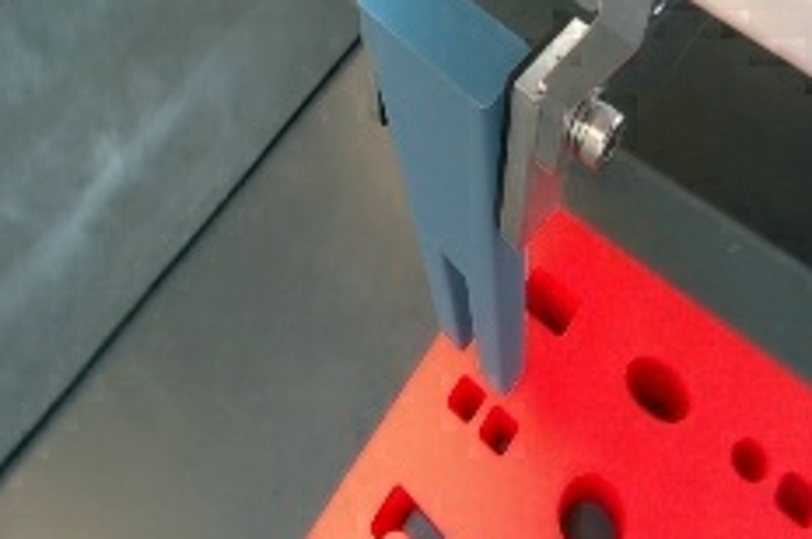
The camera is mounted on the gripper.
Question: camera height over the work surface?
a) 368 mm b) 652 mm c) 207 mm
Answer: a

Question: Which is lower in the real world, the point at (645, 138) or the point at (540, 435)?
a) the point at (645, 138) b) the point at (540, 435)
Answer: a

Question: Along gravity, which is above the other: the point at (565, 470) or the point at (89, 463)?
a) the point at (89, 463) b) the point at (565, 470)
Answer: b

